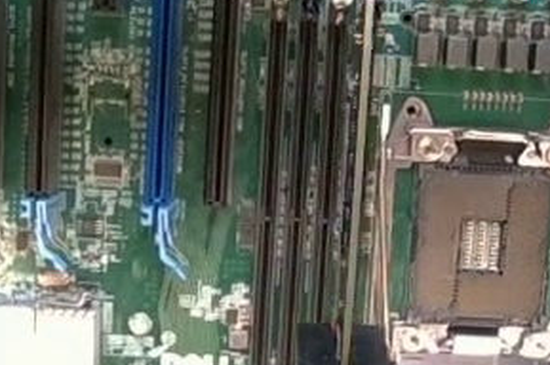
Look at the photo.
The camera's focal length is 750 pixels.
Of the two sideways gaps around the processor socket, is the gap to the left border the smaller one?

no

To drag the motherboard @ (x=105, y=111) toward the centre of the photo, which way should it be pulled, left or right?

right

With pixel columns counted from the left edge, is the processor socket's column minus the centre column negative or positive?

positive

